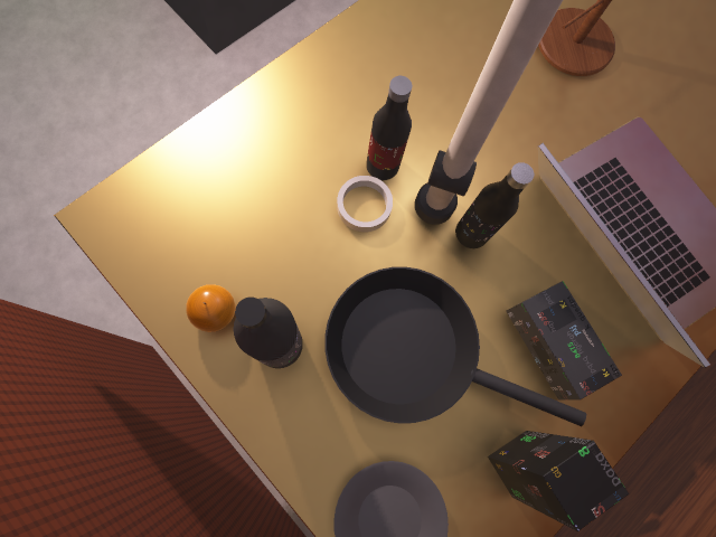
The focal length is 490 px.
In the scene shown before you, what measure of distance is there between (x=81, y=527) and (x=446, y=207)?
688 mm

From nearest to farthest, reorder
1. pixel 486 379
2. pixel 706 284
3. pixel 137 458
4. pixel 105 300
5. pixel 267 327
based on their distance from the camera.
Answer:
1. pixel 267 327
2. pixel 486 379
3. pixel 706 284
4. pixel 137 458
5. pixel 105 300

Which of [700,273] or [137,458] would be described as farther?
[137,458]

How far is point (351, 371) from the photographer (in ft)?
2.562

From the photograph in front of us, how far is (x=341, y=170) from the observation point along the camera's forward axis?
87.5 cm

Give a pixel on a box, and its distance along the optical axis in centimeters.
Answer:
(558, 477), 56.5 centimeters

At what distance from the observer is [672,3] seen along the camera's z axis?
101.5 centimetres

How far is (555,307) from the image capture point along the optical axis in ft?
2.479

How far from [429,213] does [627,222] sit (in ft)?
1.171

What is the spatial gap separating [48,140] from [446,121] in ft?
5.459

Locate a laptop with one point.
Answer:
[643, 225]

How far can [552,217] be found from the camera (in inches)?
34.43

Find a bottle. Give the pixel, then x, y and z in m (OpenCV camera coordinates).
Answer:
(493,207), at (0.194, -0.087, 0.702)

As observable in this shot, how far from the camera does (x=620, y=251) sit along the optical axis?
0.647m

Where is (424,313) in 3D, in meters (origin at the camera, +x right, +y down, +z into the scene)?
(0.110, 0.075, 0.812)

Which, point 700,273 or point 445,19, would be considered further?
point 445,19

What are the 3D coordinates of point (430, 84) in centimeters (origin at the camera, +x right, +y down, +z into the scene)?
(13.7, -34.8, 93.2)

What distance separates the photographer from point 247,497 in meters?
1.335

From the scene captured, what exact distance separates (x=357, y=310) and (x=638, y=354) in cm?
47.3

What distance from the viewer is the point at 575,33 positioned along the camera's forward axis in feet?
3.166
